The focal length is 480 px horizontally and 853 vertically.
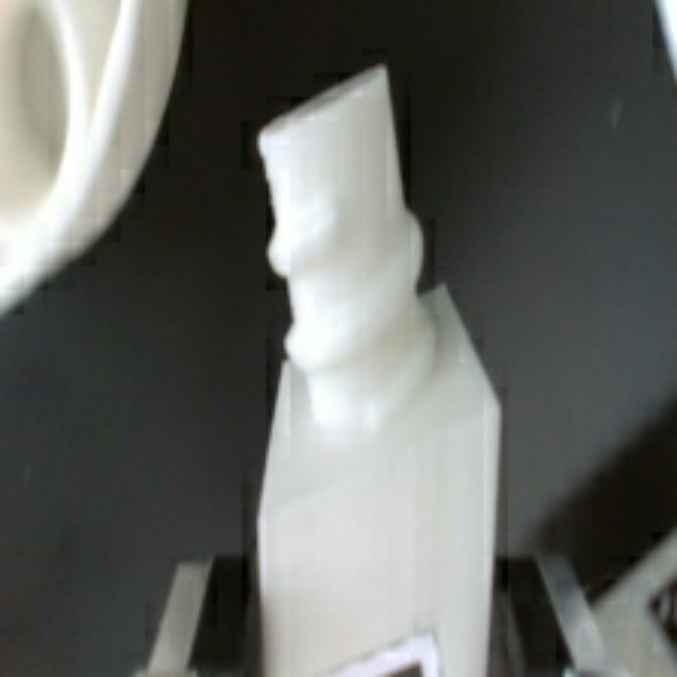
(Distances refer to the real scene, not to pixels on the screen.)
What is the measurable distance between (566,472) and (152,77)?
0.407 feet

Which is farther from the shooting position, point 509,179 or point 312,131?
point 509,179

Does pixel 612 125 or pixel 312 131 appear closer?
pixel 312 131

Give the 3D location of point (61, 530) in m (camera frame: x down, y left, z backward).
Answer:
(0.032, 0.082, -0.139)

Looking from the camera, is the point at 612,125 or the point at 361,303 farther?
the point at 612,125

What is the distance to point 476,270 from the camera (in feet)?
0.42

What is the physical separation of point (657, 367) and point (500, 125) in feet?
0.20

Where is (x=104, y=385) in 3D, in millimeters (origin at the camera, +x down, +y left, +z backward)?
(8, 66, -133)

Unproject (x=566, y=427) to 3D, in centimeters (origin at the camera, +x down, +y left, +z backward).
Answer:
(1.5, -6.4, -13.7)

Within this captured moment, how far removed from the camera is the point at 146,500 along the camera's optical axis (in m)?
0.14

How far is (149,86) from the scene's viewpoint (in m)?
0.10

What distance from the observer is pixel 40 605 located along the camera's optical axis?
0.468 feet

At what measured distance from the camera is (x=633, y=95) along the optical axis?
12.3cm

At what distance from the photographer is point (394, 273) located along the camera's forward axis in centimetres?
6.7

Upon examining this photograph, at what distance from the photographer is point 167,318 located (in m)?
0.13

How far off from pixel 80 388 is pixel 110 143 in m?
0.06

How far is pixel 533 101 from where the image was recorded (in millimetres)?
123

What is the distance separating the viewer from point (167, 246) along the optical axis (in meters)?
0.13

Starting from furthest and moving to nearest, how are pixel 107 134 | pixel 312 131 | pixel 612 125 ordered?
pixel 612 125, pixel 107 134, pixel 312 131

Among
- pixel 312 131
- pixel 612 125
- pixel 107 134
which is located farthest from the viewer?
pixel 612 125

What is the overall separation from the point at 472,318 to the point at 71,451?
0.376ft

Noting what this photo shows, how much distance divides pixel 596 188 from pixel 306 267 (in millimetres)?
96

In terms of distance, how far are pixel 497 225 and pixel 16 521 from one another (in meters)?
0.14
